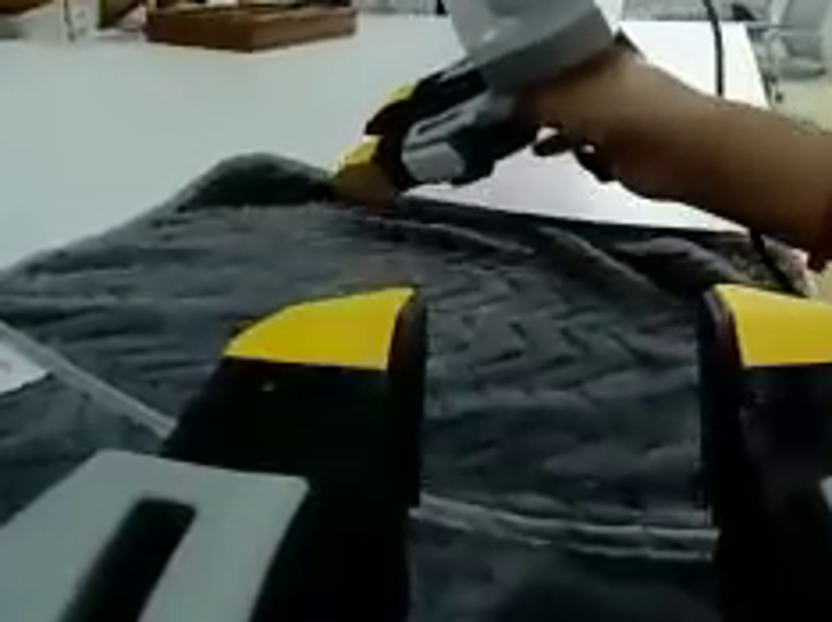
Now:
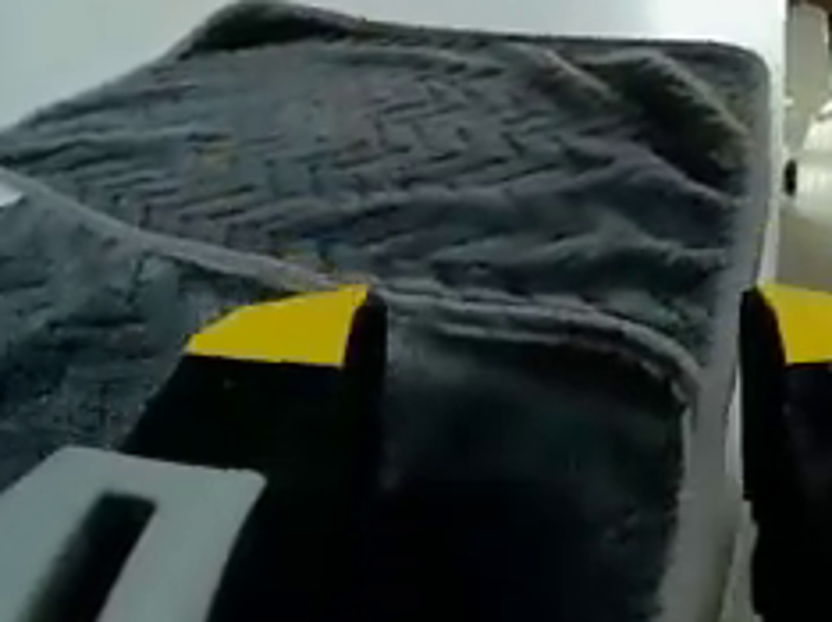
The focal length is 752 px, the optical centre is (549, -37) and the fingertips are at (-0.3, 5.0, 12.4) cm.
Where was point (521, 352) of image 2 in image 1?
[676, 570]
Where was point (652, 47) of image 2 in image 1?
[685, 238]
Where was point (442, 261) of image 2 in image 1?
[550, 473]
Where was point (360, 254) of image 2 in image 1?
[460, 464]
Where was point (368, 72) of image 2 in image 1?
[392, 250]
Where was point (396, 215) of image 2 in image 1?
[481, 422]
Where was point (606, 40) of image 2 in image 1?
[635, 228]
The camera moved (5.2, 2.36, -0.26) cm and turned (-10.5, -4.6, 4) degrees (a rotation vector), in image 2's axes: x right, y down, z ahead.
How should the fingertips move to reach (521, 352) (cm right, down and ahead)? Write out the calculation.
Match in image 1: (676, 570)
Lens distortion: too large to triangulate
Estimated depth ≈ 14.5 cm
Right of the camera ≈ -0.6 cm
Down from the camera ≈ 8.3 cm
From the fingertips = (right, down, depth) − fingertips = (-0.6, 8.3, 14.5) − (-0.3, 5.0, 12.4) = (-0.3, 3.3, 2.1) cm
Between the fingers? no
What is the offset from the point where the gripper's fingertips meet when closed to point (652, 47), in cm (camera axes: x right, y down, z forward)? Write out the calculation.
Match in image 1: (685, 238)
Lens distortion: too large to triangulate
Estimated depth ≈ 36.7 cm
Right of the camera = (x − centre x) × depth / focal length = (652 − 549) × 36.7 / 752 = 5.0 cm
Down from the camera = (y − centre y) × depth / focal length = (47 − (-37)) × 36.7 / 752 = 4.1 cm
From the fingertips = (right, down, depth) − fingertips = (5.0, 4.1, 36.7) − (-0.3, 5.0, 12.4) = (5.3, -0.9, 24.3) cm
Between the fingers? no
